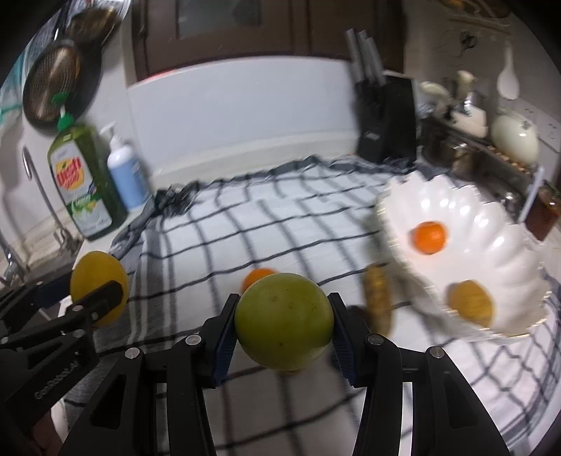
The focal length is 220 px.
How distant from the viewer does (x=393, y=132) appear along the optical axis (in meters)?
0.397

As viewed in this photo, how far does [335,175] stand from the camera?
415 millimetres

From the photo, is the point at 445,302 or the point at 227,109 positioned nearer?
the point at 445,302

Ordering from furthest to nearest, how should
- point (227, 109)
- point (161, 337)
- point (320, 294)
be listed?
point (227, 109)
point (161, 337)
point (320, 294)

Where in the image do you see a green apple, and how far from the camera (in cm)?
[284,320], 8.2 cm

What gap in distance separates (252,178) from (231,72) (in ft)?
0.750

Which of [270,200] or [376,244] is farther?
[270,200]

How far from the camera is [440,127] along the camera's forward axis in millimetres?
415

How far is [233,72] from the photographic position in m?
0.321

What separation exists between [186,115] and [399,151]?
0.477 m

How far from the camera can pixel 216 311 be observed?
20.8cm

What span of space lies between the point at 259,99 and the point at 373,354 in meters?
0.466

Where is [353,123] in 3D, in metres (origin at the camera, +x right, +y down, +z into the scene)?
(0.182, -0.307, 0.484)

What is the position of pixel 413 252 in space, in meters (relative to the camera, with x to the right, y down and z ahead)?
(0.169, 0.015, 0.245)

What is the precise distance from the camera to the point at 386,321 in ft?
0.538

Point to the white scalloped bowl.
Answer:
[491, 225]

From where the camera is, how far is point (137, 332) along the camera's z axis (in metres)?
0.182

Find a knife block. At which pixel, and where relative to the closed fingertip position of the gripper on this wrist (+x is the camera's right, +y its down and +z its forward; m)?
(389,115), offset (0.225, -0.306, 0.236)

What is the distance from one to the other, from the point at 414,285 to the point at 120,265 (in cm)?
24.4

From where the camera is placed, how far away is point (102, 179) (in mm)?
268

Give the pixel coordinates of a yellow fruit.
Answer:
[470, 304]

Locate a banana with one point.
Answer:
(376, 297)
